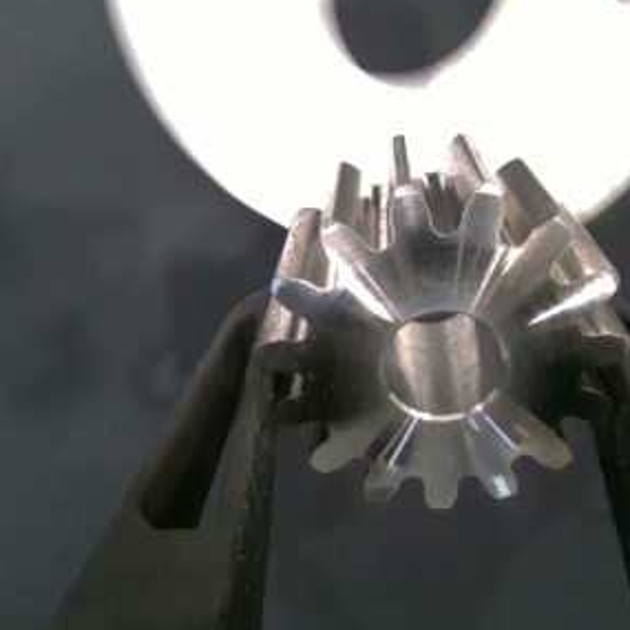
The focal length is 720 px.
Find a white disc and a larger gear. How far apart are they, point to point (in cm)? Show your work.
White disc: pixel (564, 87), depth ≈ 17.5 cm
Larger gear: pixel (399, 348), depth ≈ 10.5 cm
Offset across the image ≈ 7.7 cm
Depth offset = 17.5 - 10.5 = 7.0 cm
Total distance = sqrt(offset across the image^2 + depth offset^2) = sqrt(7.7^2 + 7.0^2) = 10.4 cm
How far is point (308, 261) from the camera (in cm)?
9.8
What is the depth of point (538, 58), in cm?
17.2
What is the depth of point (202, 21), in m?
0.172
